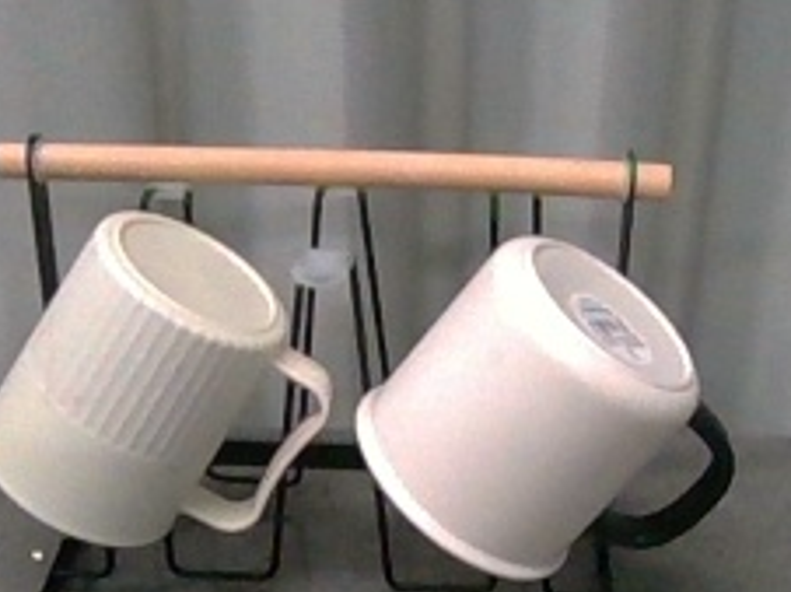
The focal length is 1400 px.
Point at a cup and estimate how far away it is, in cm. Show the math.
Position in the image: (152, 341)
Edge pixels: (80, 536), (247, 265)
Span in pixels = √((247 − 80)² + (536 − 265)²) = 318 px
Real span ≈ 11.4 cm
Distance = focal length × real span / span in pixels = 1400 × 11.4 / 318 = 50.2 cm
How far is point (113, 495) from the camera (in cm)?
48.9
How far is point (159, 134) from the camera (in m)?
0.644
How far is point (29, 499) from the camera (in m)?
0.492
